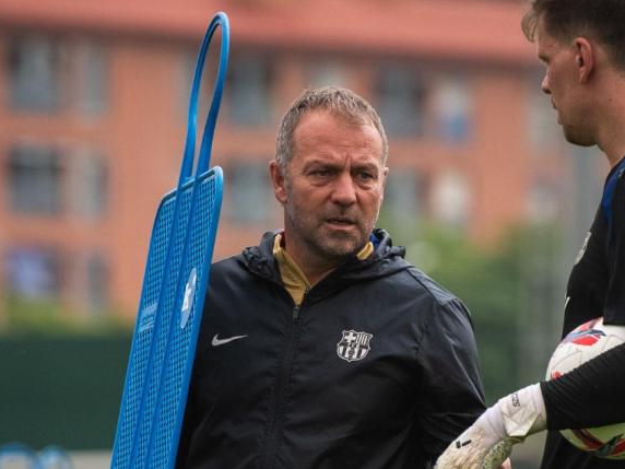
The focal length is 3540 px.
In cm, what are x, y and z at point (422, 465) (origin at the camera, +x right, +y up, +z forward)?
(24, -50, 770)

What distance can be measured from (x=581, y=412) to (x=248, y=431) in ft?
4.52

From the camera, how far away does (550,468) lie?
701cm

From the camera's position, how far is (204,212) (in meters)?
7.53

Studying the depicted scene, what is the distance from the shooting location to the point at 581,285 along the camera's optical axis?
22.6 feet

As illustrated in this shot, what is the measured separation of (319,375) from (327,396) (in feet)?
0.18

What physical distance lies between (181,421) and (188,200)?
71 cm

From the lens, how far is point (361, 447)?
752 centimetres

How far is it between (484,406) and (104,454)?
5540 centimetres

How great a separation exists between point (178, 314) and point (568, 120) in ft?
3.91

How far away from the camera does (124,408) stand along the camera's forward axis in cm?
848

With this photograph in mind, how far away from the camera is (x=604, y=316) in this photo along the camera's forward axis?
21.7 feet

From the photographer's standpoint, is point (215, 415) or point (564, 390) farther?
point (215, 415)

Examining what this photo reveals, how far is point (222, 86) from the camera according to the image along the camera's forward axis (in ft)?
24.9

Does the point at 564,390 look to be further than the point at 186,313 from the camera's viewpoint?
No

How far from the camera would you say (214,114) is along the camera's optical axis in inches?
305

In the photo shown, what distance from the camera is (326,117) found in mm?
7774

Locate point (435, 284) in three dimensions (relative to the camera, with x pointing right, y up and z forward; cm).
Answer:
(27, -11, 784)

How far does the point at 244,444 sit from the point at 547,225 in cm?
5245

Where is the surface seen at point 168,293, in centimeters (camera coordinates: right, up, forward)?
(-33, -13, 802)

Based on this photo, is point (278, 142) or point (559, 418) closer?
point (559, 418)
